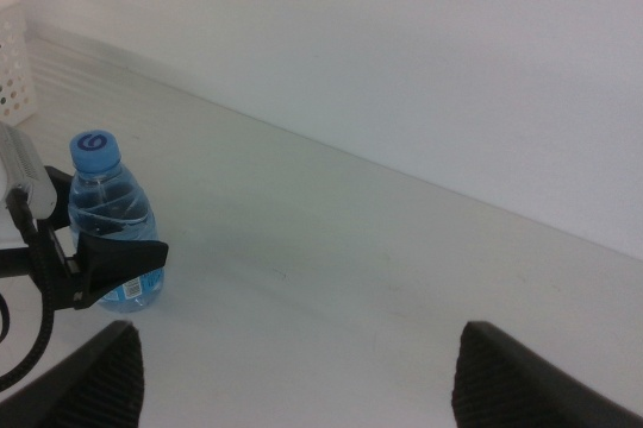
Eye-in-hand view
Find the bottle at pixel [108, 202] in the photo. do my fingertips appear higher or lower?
lower

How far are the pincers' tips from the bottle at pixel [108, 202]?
11.4 in

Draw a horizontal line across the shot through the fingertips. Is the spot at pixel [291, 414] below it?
yes

